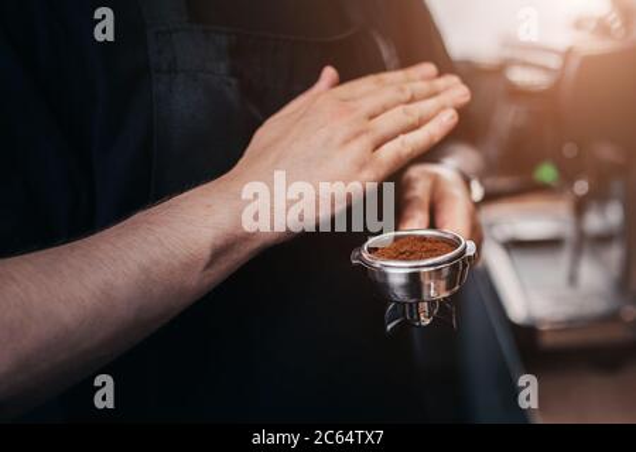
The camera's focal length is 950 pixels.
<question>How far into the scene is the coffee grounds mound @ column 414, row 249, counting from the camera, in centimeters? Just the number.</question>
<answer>66.4</answer>
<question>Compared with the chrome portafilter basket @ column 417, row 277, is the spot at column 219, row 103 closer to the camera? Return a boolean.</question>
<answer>False</answer>
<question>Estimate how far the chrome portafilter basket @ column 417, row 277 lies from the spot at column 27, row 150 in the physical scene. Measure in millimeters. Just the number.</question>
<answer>288</answer>
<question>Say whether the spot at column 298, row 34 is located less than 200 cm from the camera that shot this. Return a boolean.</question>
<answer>True</answer>
